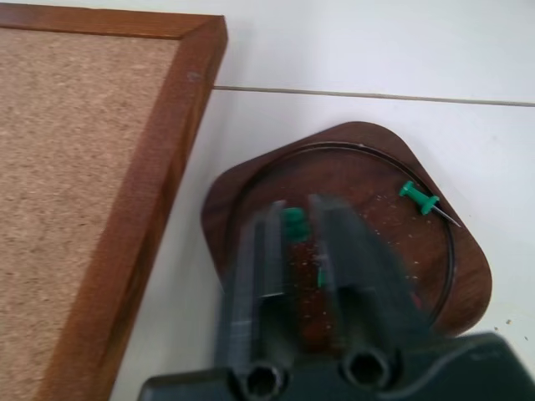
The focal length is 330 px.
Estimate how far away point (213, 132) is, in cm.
15.2
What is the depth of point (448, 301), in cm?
11.7
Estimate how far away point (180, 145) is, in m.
0.14
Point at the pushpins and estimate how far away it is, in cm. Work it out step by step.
Pixel: (426, 203)
Endpoints: (401, 189), (452, 218)
Size in the image = sqrt((452 - 401)**2 + (218 - 189)**2) = 59 px
Actual size ~ 2.2 cm
Distance from the camera = focal length * actual size / size in the image = 330 * 2.2 / 59 = 12.3 cm
